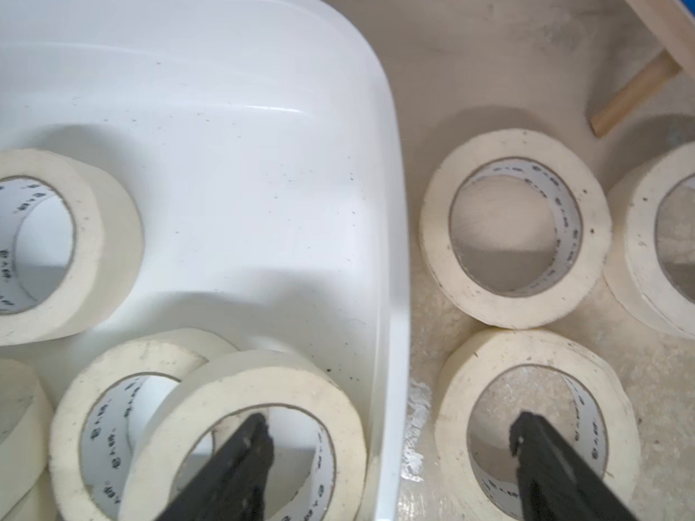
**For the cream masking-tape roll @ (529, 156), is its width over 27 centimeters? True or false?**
False

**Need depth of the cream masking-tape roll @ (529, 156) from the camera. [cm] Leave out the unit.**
23.4

